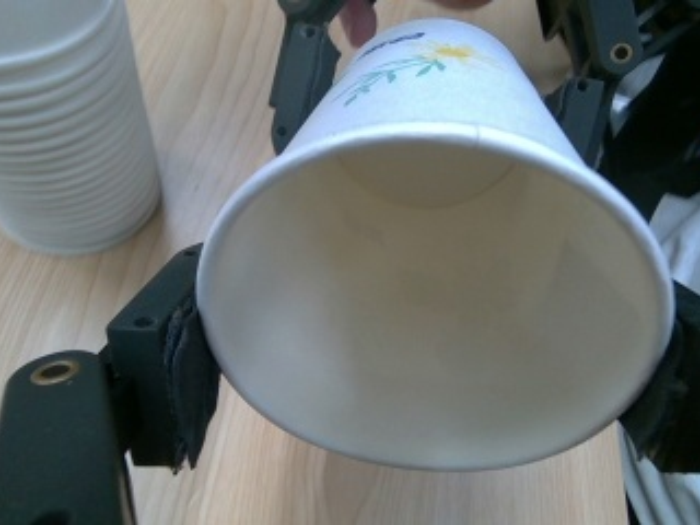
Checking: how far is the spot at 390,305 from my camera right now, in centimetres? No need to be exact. 12 cm
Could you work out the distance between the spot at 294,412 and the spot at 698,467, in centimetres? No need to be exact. 7 cm
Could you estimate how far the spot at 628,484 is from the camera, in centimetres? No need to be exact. 23 cm
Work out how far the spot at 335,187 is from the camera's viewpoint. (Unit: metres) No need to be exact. 0.13 m
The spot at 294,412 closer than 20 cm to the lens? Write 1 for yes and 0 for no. 1
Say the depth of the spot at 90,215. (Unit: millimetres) 188 mm
